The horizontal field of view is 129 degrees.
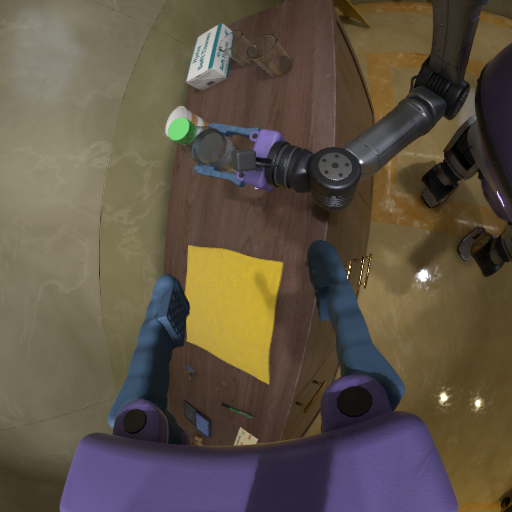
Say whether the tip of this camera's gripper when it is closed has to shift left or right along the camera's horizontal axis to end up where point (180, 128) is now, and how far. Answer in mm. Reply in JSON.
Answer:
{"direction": "left", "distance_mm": 88}

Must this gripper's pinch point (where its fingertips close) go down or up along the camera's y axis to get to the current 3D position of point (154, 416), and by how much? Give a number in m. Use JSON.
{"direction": "down", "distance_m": 0.034}

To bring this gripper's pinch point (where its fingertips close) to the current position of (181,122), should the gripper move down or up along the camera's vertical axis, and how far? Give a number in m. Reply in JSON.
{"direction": "up", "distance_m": 0.182}

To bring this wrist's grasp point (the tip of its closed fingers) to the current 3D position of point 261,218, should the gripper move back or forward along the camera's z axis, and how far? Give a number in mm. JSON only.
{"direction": "forward", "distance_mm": 357}

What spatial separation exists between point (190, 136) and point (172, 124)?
0.101 feet

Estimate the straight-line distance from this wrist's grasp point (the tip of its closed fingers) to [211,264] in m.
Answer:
0.46

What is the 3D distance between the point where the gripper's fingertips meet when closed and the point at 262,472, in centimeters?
11.0

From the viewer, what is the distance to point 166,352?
0.10 m

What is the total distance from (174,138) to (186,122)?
2.5cm

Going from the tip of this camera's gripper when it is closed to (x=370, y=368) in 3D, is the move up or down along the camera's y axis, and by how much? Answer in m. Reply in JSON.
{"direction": "down", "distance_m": 0.019}

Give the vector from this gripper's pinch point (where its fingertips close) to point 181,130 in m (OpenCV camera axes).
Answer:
(-0.086, -0.171, 0.110)

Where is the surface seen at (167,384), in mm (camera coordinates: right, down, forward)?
(-38, 55, 82)

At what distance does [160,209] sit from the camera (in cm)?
69.8

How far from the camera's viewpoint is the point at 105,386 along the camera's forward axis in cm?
57.9

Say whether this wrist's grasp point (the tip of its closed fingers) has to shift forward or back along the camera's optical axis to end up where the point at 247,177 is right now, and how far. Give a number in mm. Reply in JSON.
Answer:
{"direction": "forward", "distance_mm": 172}

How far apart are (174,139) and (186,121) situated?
0.03m

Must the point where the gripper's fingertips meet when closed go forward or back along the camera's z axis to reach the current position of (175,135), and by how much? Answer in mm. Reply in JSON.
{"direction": "forward", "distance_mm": 113}

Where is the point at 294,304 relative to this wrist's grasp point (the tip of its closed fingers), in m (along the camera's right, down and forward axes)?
(0.086, 0.085, 0.321)

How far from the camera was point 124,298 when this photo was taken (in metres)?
0.64

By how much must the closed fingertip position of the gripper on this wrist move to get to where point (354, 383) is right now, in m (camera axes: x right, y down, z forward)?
(0.033, 0.020, -0.084)
